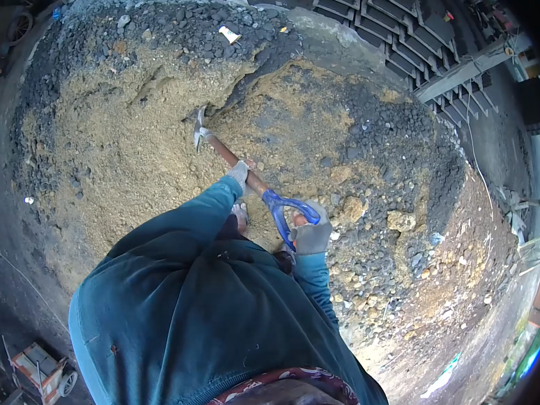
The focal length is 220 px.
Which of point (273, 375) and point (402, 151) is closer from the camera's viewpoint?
point (273, 375)

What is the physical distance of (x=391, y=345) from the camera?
1.519 meters

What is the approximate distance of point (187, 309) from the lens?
0.161 m

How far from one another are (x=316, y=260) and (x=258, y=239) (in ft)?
3.043

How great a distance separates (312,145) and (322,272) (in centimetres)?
106.8

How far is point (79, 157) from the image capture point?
39.78 inches

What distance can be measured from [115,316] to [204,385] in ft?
0.275

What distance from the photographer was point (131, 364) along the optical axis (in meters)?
0.094

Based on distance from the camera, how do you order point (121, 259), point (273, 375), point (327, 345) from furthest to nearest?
point (327, 345) > point (121, 259) > point (273, 375)

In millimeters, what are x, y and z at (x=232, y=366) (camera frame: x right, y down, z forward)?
(-24, 124, 126)

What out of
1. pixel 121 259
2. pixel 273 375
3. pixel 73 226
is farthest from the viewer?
pixel 73 226

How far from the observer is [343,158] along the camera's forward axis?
1364 millimetres

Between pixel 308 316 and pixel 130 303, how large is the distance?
0.718 feet

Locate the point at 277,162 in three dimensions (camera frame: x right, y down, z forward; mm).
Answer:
(53, -254, 1358)

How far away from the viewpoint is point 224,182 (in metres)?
0.548

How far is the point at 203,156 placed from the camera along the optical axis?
3.894ft

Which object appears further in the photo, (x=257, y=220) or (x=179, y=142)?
(x=257, y=220)

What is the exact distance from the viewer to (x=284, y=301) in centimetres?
28.1

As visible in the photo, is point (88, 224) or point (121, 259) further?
point (88, 224)

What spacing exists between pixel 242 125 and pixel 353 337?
1.865 m

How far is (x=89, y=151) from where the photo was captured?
0.994 meters

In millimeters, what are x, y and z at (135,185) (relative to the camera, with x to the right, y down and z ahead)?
(-804, -105, 1102)

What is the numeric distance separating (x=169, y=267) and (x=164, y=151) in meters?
1.070
